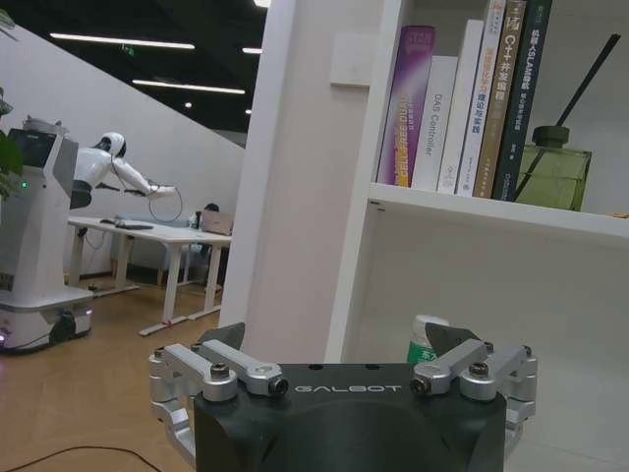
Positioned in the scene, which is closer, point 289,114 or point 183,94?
point 289,114

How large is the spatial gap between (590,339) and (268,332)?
1.732 feet

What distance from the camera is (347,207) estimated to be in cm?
68.0

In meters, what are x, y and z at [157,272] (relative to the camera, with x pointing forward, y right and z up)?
(4.334, -1.759, -0.366)

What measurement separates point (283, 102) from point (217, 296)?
359.4 cm

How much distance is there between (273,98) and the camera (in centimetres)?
69.7

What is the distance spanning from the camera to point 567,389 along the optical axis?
1.978 ft

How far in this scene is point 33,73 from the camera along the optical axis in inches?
127.07

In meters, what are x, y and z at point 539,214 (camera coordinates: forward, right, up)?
(0.389, 0.227, 0.026)

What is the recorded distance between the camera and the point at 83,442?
155.4 cm

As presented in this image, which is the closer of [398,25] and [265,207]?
[398,25]

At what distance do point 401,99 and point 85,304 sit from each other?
2683 millimetres

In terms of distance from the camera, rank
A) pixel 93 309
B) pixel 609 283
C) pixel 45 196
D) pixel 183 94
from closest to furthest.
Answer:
pixel 609 283, pixel 45 196, pixel 93 309, pixel 183 94

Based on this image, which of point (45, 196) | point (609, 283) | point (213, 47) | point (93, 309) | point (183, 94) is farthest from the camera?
point (183, 94)

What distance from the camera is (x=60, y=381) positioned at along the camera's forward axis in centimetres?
197.4

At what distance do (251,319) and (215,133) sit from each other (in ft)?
17.890

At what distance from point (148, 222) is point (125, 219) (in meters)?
0.211

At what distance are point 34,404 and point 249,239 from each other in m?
1.713

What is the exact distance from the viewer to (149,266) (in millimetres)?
4305

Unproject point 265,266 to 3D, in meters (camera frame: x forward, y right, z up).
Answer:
(0.717, -0.090, -0.049)

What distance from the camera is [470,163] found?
0.452 meters

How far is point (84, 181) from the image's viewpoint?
8.148ft

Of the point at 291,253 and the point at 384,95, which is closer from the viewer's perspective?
the point at 384,95
